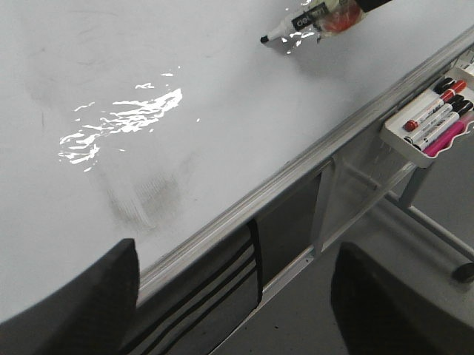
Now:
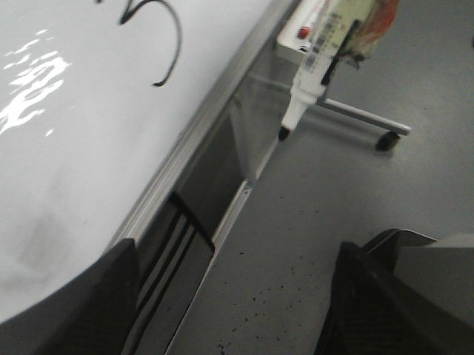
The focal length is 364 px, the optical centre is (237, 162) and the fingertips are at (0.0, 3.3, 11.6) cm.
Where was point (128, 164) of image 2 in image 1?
[241, 169]
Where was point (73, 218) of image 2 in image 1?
[189, 192]
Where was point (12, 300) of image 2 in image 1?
[124, 233]
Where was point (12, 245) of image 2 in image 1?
[142, 190]
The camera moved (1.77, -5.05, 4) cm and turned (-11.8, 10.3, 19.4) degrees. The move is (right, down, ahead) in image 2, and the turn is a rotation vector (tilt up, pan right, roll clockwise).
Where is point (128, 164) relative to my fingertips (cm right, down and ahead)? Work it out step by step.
Same point in image 1: (241, 169)
Lens distortion: small
Without the rotation = (241, 169) rotated by (11.8, -10.3, -19.4) degrees = (165, 104)
Disparity in y = 104 - 164 = -60 px
Pixels from centre = 104 - 162 = -58 px
Depth = (focal length * move down - pixels from centre * move ahead) / disparity = (364 * (-5.05) - (-58) * 4) / (-60) = (-1838.2 - (-232)) / (-60) = -1606.2 / (-60) = 26.8 cm
Right of the camera = (x - centre x) * depth / focal length = (128 - 237) * 26.8 / 364 = -8.0 cm
Down from the camera = (y - centre y) * depth / focal length = (164 - 162) * 26.8 / 364 = 0.1 cm
From the fingertips = (right, down, depth) - fingertips = (-8.0, 0.1, 26.8) - (0.0, 3.3, 11.6) = (-8.0, -3.2, 15.2) cm
If I closed now, would that point be between the fingertips? no
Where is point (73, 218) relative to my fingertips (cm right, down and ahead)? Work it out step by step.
Same point in image 1: (189, 192)
Lens distortion: small
Without the rotation = (189, 192) rotated by (11.8, -10.3, -19.4) degrees = (122, 144)
Disparity in y = 144 - 218 = -74 px
Pixels from centre = 144 - 162 = -18 px
Depth = (focal length * move down - pixels from centre * move ahead) / disparity = (364 * (-5.05) - (-18) * 4) / (-74) = (-1838.2 - (-72)) / (-74) = -1766.2 / (-74) = 23.9 cm
Right of the camera: about -10.6 cm
Down from the camera: about 3.6 cm
From the fingertips = (right, down, depth) - fingertips = (-10.6, 3.6, 23.9) - (0.0, 3.3, 11.6) = (-10.6, 0.3, 12.3) cm
If I closed now, would that point be between the fingertips? no
